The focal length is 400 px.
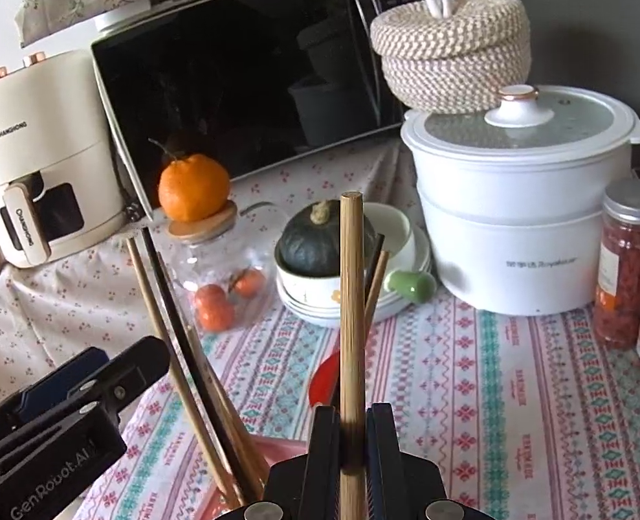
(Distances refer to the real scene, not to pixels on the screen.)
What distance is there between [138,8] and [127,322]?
0.476 meters

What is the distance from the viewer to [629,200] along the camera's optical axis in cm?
32.0

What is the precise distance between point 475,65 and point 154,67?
38.6 centimetres

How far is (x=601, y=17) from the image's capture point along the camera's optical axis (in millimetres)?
513

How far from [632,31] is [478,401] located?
20.24 inches

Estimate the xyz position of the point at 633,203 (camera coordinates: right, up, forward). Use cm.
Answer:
(24.7, 4.9, 31.7)

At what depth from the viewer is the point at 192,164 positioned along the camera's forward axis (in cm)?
51.3

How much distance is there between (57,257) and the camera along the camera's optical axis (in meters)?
0.661

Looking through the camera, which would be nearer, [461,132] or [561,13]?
[461,132]

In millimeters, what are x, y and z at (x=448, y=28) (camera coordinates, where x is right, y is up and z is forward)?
(116, 218, 396)

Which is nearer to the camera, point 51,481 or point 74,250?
point 51,481

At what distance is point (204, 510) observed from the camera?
35.3cm

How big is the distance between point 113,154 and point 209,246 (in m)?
0.302

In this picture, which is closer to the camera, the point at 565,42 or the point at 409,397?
the point at 409,397

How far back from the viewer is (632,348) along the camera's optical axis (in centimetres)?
37.5

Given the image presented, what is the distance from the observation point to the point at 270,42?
0.581m

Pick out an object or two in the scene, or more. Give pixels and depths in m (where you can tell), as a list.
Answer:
- dark green squash (322,237): 0.492 m
- coiled rope basket (450,46)
- single bamboo chopstick (351,320)
- smooth white electric pot (518,215): 0.382 m

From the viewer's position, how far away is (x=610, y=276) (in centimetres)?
35.5
